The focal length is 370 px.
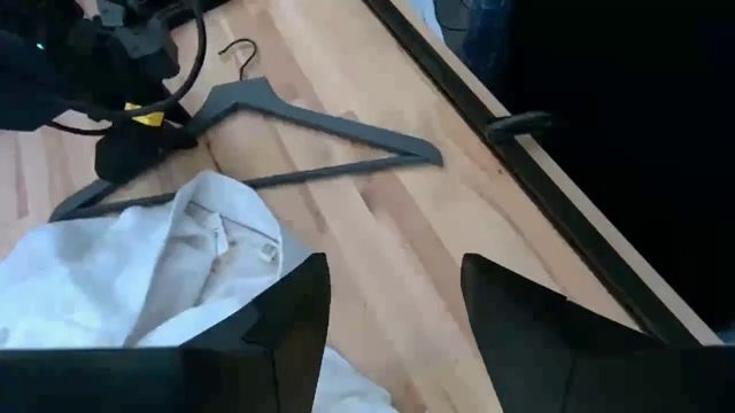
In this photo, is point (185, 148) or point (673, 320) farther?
point (185, 148)

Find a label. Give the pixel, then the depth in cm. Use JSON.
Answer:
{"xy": [221, 236], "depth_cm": 36.8}

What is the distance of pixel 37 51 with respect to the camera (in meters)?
0.276

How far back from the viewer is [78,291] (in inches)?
12.29

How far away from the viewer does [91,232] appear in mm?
355

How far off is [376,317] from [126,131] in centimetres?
30.4

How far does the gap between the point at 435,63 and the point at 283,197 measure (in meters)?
0.232

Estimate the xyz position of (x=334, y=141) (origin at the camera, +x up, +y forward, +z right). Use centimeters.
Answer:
(7.1, 41.2, -3.2)

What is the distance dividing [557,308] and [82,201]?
508 millimetres

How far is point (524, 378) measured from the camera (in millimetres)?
73

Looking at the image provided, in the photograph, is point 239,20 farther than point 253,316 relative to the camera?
Yes

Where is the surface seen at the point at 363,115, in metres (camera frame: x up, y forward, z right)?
(0.103, 0.421, 0.000)

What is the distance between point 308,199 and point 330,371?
16.8 centimetres

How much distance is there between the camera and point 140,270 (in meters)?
0.326

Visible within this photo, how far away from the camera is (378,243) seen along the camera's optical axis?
0.357 m

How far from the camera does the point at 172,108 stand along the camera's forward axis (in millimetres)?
433

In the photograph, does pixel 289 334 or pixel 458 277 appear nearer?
pixel 289 334

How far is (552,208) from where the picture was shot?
1.107ft
